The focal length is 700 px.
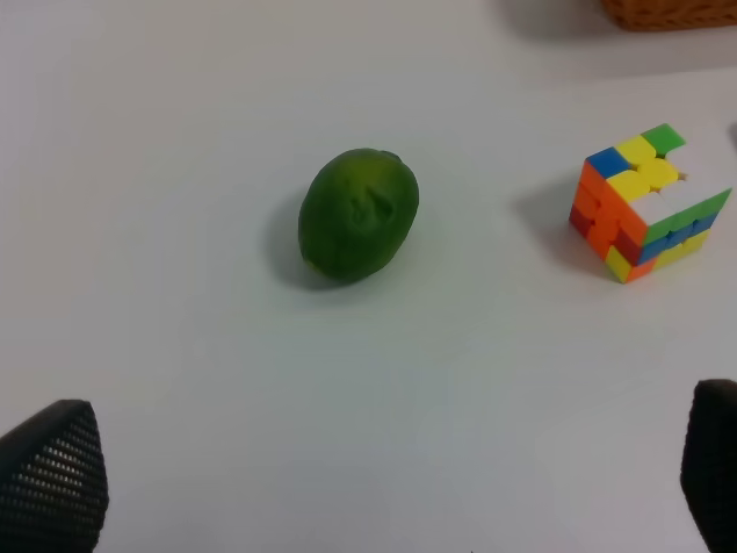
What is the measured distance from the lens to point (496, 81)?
431 mm

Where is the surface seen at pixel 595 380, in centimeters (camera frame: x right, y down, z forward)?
(10.2, 4.7, 31.5)

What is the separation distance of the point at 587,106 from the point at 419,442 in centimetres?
22.9

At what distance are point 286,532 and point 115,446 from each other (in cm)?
8.8

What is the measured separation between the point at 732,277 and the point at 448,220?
5.50 inches

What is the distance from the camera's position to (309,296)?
1.153 ft

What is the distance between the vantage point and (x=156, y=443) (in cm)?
31.3

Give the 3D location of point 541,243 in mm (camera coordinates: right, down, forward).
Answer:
(89, -17, 360)

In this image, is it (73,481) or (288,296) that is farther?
(288,296)

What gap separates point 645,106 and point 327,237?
21.7cm

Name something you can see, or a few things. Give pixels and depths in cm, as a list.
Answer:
- lemon [358, 214]: 31.3 cm

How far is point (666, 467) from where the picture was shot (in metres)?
0.291

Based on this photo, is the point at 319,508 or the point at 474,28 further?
the point at 474,28

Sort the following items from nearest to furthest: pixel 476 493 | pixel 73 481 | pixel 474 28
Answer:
pixel 73 481
pixel 476 493
pixel 474 28

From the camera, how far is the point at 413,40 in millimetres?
459

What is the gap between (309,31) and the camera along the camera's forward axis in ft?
1.544

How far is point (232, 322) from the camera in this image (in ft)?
1.134

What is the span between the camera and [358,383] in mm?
322
